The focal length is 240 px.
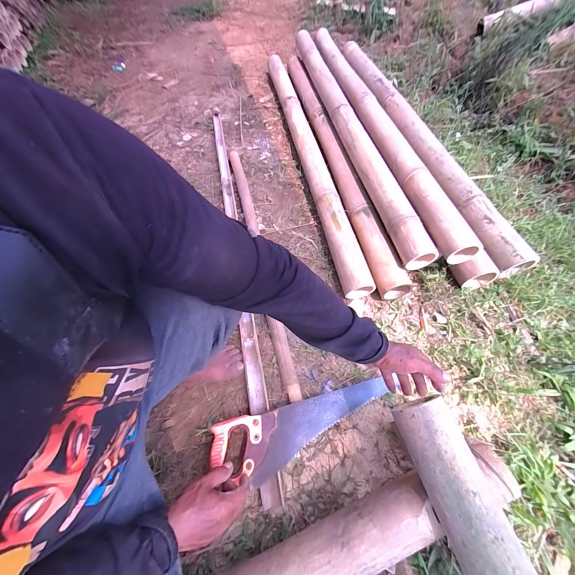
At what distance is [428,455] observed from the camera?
1.144 feet

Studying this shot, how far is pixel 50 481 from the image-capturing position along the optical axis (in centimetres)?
17.1

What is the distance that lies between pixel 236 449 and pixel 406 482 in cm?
33.5

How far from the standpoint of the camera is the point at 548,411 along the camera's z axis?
0.54 m

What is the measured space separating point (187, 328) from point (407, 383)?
0.41 m

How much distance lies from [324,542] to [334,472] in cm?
13.9

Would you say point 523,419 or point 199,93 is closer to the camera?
point 523,419

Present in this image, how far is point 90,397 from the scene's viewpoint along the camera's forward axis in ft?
0.64

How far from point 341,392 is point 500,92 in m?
1.41

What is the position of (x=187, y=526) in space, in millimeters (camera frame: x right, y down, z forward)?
(-147, 350, 358)

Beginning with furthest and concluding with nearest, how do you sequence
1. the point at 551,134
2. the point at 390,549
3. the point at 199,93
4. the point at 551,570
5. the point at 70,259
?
the point at 199,93 > the point at 551,134 > the point at 551,570 > the point at 390,549 > the point at 70,259

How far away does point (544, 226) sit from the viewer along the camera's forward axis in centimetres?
77.8

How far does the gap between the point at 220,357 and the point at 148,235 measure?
1.676ft

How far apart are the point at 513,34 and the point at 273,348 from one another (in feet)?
5.35

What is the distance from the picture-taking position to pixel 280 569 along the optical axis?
362 mm

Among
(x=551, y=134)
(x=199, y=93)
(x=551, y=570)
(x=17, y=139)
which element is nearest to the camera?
(x=17, y=139)

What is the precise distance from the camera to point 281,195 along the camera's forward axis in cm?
95.7

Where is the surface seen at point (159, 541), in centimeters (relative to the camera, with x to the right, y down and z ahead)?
(-17.1, 34.0, 32.7)

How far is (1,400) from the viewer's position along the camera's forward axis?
126 mm

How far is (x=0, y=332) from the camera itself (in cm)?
12.5

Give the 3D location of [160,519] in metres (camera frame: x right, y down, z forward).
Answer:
(-0.179, 0.328, 0.346)

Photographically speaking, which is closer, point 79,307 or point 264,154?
point 79,307

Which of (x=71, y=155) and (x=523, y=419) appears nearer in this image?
(x=71, y=155)
